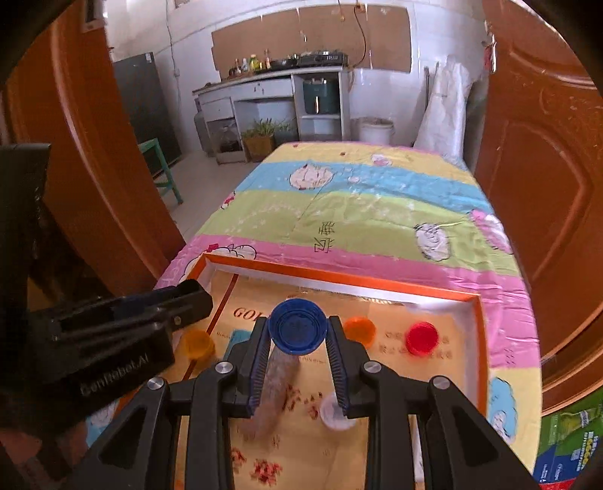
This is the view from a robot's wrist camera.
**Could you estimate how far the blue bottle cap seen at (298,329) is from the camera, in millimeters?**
Approximately 120 millimeters.

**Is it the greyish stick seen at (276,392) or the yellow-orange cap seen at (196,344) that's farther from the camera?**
The yellow-orange cap.

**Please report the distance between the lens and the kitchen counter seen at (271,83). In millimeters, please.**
Approximately 1222 millimeters.

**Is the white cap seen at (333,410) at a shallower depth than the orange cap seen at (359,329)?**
Yes.

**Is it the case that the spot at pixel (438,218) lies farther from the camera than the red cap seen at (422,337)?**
Yes.

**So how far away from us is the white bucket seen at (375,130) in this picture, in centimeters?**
Approximately 136.3 centimeters.

